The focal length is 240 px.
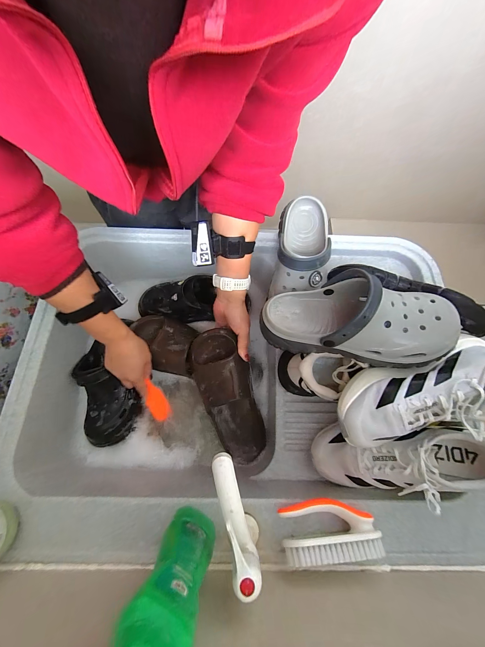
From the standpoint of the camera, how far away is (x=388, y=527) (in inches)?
13.48

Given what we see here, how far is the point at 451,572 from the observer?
12.76 inches

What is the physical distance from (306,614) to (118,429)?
1.360 feet

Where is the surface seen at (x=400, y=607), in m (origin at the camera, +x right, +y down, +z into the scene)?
(0.209, 0.374, 0.316)

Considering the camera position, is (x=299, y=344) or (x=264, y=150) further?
(x=299, y=344)

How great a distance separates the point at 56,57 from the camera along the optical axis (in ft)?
0.439

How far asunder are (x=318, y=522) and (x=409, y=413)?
8.14 inches

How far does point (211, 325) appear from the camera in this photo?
59.1 cm

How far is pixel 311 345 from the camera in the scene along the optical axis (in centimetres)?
35.9

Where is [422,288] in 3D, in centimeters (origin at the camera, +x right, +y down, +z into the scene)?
(29.6, -5.8, 39.3)

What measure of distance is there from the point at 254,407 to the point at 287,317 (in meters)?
0.219

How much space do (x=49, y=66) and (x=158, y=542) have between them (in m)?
0.503

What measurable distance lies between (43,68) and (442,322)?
18.23 inches

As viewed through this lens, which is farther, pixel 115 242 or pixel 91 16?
pixel 115 242

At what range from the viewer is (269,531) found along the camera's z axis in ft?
1.118

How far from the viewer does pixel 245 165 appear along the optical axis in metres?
0.307

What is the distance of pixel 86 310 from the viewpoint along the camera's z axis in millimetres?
368

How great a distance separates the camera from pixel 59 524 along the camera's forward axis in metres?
0.340

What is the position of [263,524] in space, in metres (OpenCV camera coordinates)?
(0.030, 0.289, 0.345)

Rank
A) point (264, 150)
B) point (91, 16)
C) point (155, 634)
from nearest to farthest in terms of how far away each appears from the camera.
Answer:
point (91, 16), point (155, 634), point (264, 150)

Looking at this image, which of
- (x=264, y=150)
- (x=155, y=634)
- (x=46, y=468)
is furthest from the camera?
(x=46, y=468)

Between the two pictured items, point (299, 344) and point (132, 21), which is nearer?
point (132, 21)

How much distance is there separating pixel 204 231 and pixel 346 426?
0.353 m
